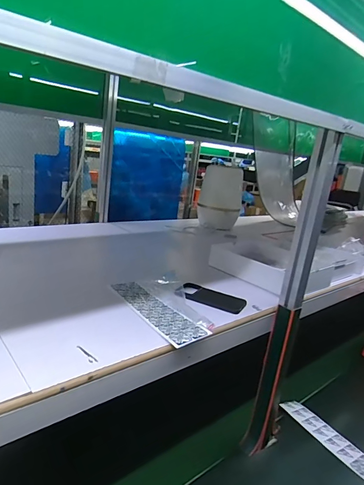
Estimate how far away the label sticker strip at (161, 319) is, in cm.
74.8
